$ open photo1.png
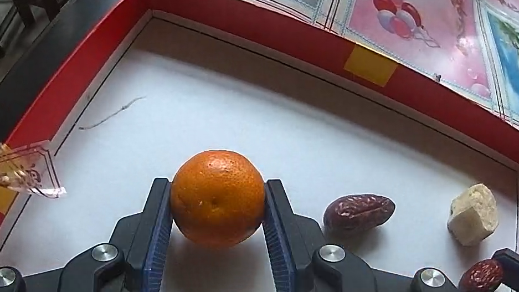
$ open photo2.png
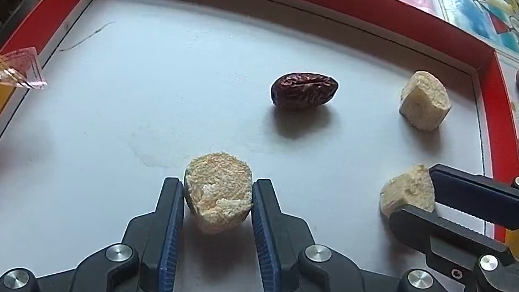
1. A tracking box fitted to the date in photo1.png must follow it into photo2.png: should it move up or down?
up
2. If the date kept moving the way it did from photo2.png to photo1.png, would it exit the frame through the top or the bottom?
the bottom
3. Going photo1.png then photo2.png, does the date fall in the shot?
no
